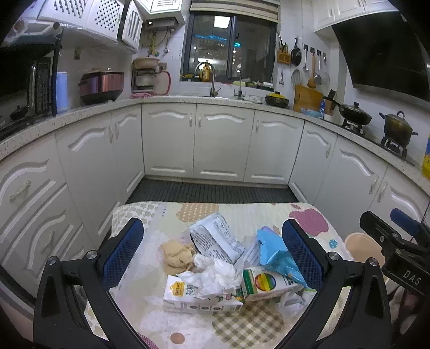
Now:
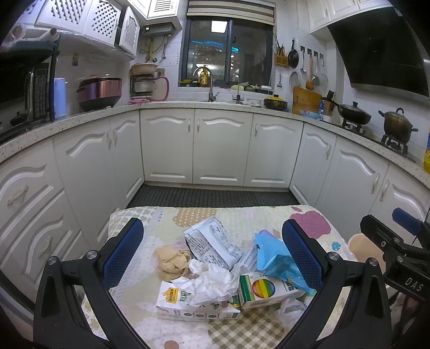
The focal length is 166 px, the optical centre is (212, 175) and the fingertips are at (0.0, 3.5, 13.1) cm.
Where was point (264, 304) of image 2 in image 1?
[266, 297]
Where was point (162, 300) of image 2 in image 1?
[170, 293]
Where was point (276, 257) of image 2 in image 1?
[278, 253]
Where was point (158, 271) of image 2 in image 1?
[164, 265]
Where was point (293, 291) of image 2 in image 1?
[292, 285]
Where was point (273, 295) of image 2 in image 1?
[274, 288]
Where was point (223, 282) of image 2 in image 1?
[228, 275]
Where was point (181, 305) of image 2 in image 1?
[187, 298]
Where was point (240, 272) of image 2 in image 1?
[244, 266]
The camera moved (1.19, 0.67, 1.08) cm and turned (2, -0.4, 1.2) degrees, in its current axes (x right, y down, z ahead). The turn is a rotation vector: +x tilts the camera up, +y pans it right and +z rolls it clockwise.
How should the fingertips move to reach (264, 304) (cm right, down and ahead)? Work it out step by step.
Same point in image 1: (266, 297)
Lens distortion: too large to triangulate
Depth ≈ 17.0 cm
Right of the camera ≈ 7.3 cm
Down from the camera ≈ 17.9 cm
From the fingertips = (right, down, depth) − fingertips = (7.3, 17.9, 17.0) − (0.0, 3.5, 13.1) = (7.3, 14.4, 3.9) cm
If I closed now, would that point be between the fingertips? no
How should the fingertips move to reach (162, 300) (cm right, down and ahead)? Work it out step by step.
Same point in image 1: (170, 293)
Lens distortion: too large to triangulate
Depth ≈ 17.6 cm
Right of the camera ≈ -6.9 cm
Down from the camera ≈ 17.4 cm
From the fingertips = (right, down, depth) − fingertips = (-6.9, 17.4, 17.6) − (0.0, 3.5, 13.1) = (-6.9, 13.9, 4.5) cm
If I closed now, would that point be between the fingertips? no
